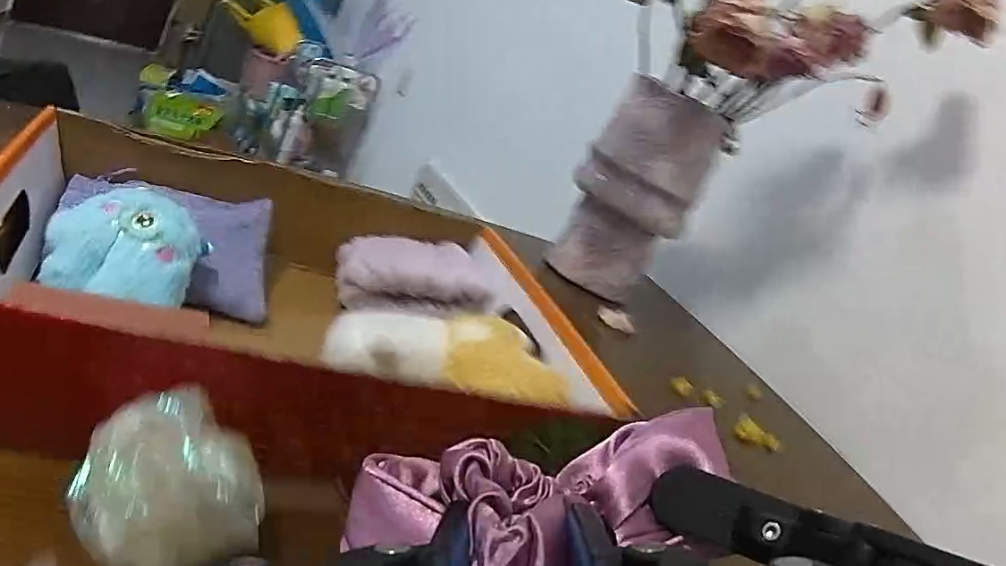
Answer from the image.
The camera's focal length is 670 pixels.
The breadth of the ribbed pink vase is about 130 mm.
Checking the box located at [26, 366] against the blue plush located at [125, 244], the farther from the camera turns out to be the blue plush.
